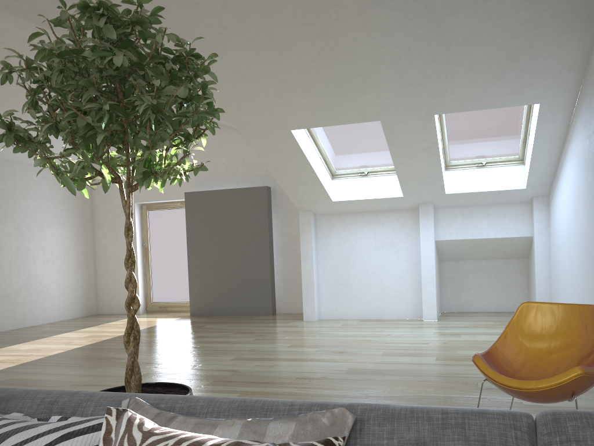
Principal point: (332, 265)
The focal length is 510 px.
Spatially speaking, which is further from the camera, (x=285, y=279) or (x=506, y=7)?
(x=285, y=279)

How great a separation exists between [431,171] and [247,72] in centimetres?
271

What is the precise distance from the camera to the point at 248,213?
8999 mm

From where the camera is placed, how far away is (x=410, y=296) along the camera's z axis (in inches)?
306

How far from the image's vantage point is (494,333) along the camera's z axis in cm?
623

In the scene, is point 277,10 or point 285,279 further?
point 285,279

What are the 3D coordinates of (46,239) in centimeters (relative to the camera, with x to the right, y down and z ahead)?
(-507, -46, 912)

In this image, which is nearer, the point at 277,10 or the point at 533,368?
the point at 533,368

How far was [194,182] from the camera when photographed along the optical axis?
31.5ft

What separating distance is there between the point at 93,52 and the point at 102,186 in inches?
23.2

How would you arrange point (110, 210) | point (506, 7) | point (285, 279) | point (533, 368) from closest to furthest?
point (533, 368)
point (506, 7)
point (285, 279)
point (110, 210)

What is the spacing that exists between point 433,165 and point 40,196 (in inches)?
271

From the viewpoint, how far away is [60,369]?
16.8 feet

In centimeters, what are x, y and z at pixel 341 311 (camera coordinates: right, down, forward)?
(14, 72, 806)

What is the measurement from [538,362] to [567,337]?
0.73 feet

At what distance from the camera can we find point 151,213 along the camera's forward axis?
1012cm

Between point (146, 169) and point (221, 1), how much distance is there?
10.2ft

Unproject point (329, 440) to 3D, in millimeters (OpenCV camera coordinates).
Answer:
(-7, 344, 1013)

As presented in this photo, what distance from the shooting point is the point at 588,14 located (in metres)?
4.15

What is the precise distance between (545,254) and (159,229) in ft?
23.0

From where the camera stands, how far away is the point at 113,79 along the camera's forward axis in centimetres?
169

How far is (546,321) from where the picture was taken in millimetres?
3061

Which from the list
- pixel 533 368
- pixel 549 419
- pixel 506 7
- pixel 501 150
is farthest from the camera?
pixel 501 150
